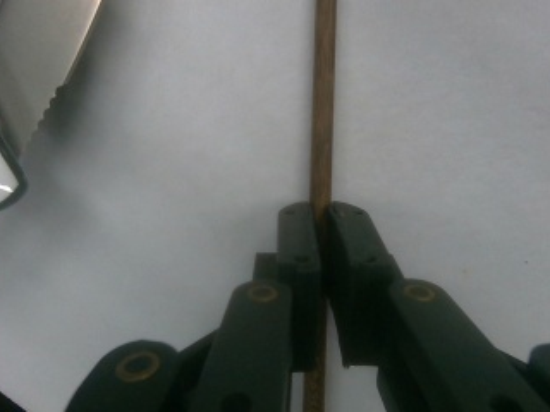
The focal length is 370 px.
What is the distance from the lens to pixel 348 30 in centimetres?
10.2

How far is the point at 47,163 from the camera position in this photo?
0.365 ft

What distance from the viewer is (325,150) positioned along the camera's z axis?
0.346 feet

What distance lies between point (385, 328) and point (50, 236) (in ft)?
0.33

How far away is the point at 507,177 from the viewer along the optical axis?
0.344 ft

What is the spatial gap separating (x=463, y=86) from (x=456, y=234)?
0.04 metres

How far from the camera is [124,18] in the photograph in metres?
0.10

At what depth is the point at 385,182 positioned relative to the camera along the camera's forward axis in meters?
0.11

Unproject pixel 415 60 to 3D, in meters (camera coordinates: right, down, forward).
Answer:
(0.039, -0.040, 0.103)

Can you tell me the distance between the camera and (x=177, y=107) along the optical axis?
10.7 cm

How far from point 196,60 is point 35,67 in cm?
3.9

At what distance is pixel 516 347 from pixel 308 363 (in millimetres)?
81

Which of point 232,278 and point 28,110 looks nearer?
point 28,110

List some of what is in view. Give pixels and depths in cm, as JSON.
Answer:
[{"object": "chopstick", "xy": [322, 103], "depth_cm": 10.4}]

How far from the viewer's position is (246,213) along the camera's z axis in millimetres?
110

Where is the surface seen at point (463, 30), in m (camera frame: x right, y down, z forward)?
(0.052, -0.049, 0.101)
